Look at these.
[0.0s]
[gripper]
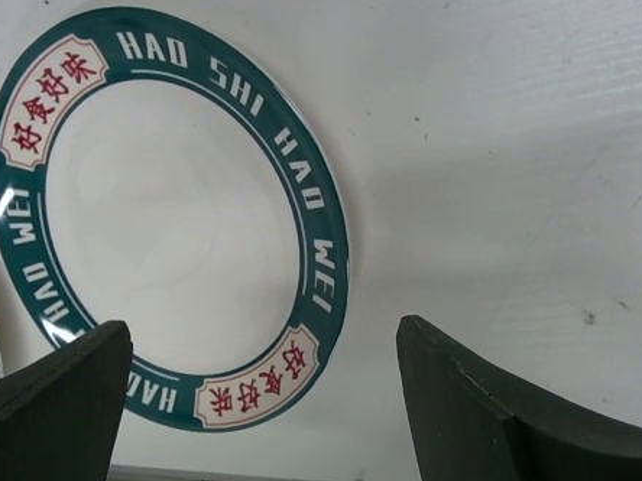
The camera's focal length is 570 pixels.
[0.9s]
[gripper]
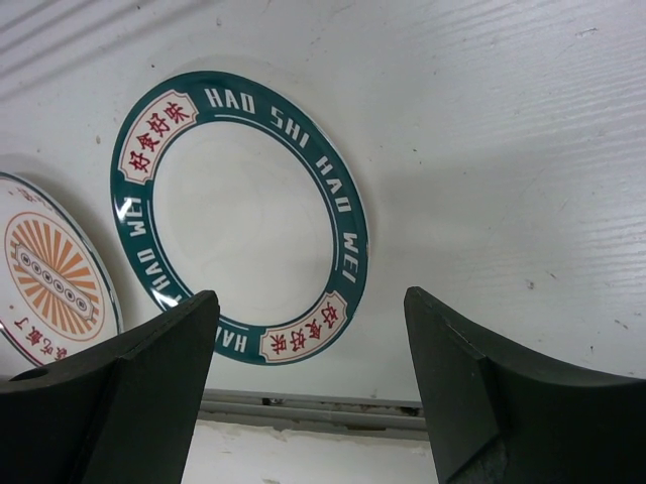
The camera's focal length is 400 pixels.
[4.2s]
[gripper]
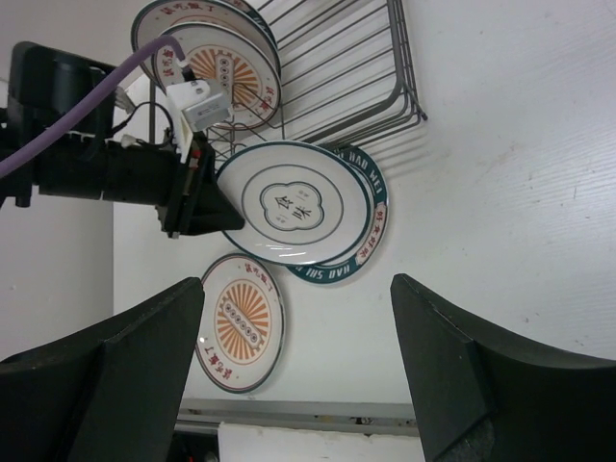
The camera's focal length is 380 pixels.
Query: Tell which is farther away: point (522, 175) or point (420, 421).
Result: Point (522, 175).
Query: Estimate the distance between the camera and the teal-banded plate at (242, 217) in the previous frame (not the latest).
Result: 10 inches.
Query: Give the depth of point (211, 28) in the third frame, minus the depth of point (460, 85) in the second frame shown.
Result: 11 inches.
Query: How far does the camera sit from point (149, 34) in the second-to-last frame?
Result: 9 inches.
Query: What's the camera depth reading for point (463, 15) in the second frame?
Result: 7 inches.
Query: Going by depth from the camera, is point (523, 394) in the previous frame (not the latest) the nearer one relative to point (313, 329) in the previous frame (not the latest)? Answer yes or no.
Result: Yes.
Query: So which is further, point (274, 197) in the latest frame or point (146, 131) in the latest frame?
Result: Point (146, 131) in the latest frame.
